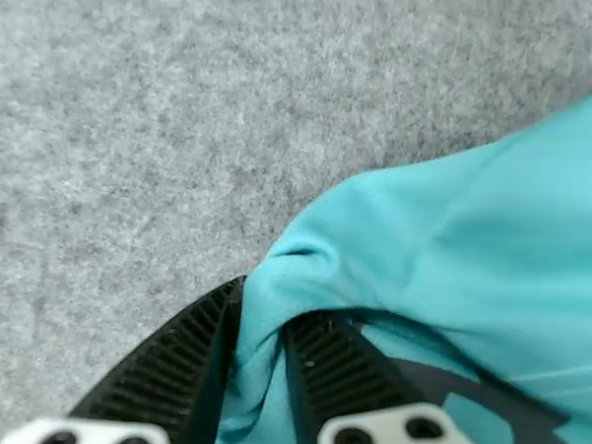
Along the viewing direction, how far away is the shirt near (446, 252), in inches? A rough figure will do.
5 in
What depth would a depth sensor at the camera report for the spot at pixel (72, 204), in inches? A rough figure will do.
5 in
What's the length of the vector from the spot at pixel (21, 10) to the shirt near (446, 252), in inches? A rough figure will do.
6 in
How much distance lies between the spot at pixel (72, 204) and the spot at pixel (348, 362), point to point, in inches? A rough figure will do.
4 in
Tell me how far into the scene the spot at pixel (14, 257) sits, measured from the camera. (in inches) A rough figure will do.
5 in
